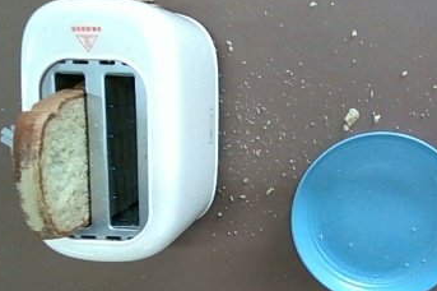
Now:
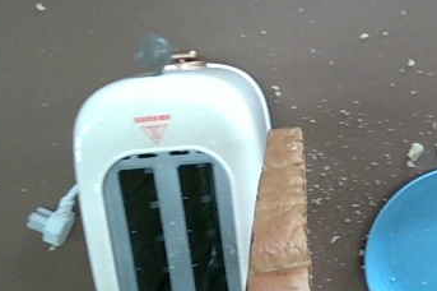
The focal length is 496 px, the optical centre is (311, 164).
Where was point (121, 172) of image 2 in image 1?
[58, 75]
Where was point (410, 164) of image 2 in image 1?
[346, 127]
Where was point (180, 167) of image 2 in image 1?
[107, 76]
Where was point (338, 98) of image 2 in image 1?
[284, 59]
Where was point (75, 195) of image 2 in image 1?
hidden
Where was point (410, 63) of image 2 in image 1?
[354, 33]
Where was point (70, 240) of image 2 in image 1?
hidden
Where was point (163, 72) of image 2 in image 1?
out of view
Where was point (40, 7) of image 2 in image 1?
out of view
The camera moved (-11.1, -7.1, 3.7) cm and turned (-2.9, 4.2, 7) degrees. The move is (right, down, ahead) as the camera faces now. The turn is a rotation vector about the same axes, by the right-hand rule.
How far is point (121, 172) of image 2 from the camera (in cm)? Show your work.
Match in image 1: (58, 75)
Lens distortion: small
Without the rotation = (58, 75) rotated by (2.9, -4.2, -7) degrees = (-3, 80)
Shift in x = -3 - 121 = -124 px
Pixels from centre = -3 - 311 = -314 px
Depth = (focal length * move right - pixels from centre * move ahead) / shift = (496 * (-11.1) - (-314) * 3.7) / (-124) = (-5505.6 - (-1161.8)) / (-124) = -4343.8 / (-124) = 35.0 cm
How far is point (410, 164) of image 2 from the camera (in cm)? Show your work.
Match in image 1: (346, 127)
Lens distortion: small
Without the rotation = (346, 127) rotated by (2.9, -4.2, -7) degrees = (303, 100)
Shift in x = 303 - 410 = -107 px
Pixels from centre = 303 - 311 = -8 px
Depth = (focal length * move right - pixels from centre * move ahead) / shift = (496 * (-11.1) - (-8) * 3.7) / (-107) = (-5505.6 - (-29.6)) / (-107) = -5476 / (-107) = 51.2 cm
